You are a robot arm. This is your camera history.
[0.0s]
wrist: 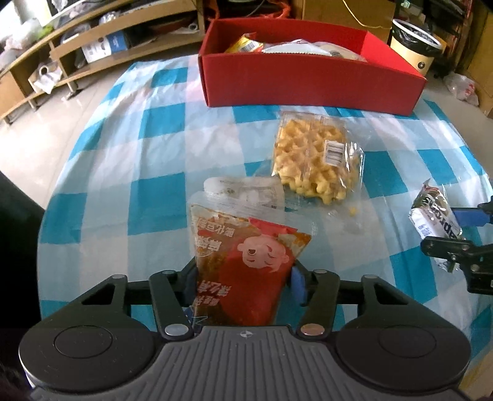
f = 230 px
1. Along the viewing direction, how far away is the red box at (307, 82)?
22.4 centimeters
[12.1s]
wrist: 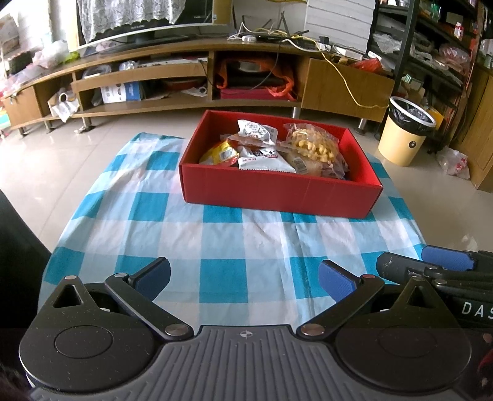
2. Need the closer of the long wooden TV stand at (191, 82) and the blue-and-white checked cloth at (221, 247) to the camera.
the blue-and-white checked cloth
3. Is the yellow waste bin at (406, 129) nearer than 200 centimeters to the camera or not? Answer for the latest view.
yes
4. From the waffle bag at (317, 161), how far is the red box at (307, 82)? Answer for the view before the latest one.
11.1 centimeters
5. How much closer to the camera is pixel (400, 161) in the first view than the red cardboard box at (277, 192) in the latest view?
8.9 centimeters
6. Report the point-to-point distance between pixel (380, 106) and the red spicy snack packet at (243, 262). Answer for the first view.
27.1 centimeters
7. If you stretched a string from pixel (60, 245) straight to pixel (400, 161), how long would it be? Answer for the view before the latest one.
37.5 centimeters
